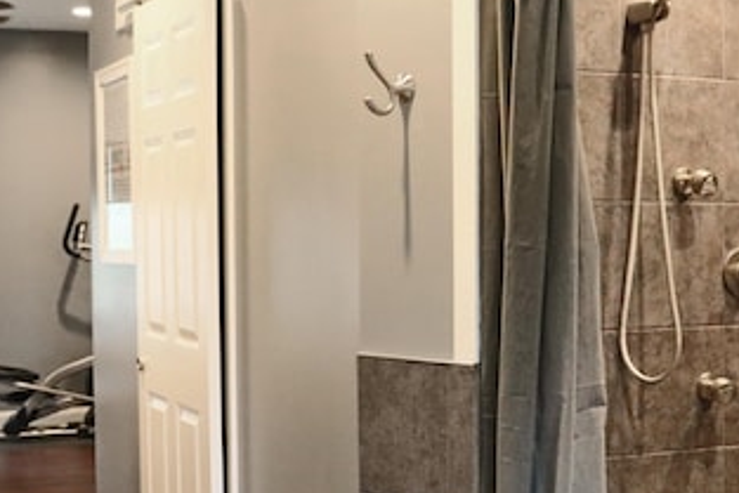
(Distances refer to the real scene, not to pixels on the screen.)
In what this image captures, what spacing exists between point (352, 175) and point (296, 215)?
37 centimetres

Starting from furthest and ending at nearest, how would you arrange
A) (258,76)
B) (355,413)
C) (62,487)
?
(62,487), (258,76), (355,413)

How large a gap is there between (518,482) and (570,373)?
0.23 metres

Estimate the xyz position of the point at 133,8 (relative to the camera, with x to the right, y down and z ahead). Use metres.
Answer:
(-0.80, -0.81, 4.69)

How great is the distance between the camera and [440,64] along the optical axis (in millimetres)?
2642

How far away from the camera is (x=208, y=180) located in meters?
3.88

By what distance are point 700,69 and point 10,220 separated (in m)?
7.27

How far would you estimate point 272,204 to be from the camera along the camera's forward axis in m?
3.60

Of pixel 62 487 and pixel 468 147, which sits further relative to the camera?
pixel 62 487

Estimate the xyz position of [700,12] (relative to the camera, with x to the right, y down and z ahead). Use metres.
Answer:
(0.79, -0.56, 3.18)

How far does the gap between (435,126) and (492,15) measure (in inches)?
9.7

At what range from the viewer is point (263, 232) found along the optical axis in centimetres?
368

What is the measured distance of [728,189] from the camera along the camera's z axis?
3194 mm

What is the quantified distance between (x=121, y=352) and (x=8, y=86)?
5.08m

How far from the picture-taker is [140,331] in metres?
4.56

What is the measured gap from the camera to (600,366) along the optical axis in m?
2.52

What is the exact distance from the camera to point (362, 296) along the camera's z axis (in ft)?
9.44

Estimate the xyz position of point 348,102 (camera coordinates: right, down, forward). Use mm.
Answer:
(-47, -331, 3113)

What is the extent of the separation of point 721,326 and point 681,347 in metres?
0.13

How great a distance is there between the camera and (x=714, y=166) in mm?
3182

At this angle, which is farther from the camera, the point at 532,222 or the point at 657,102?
the point at 657,102

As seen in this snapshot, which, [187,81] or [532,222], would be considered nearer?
[532,222]

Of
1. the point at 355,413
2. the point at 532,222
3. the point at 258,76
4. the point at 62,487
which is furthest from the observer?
the point at 62,487
